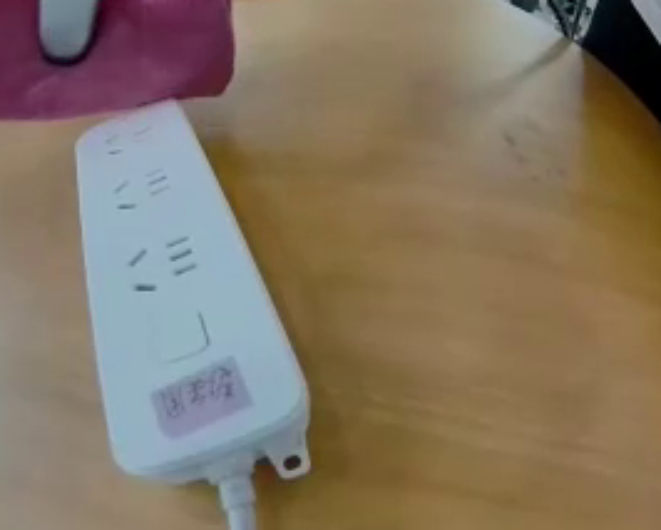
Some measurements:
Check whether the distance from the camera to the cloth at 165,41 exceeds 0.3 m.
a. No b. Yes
a.
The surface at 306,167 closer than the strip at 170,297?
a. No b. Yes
a.
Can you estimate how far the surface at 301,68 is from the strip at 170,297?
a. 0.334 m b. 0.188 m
b.
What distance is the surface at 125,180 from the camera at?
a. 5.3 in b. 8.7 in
a.
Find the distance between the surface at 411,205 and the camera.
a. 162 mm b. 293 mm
a.
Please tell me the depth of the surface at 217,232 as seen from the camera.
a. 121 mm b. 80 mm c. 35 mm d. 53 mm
a.
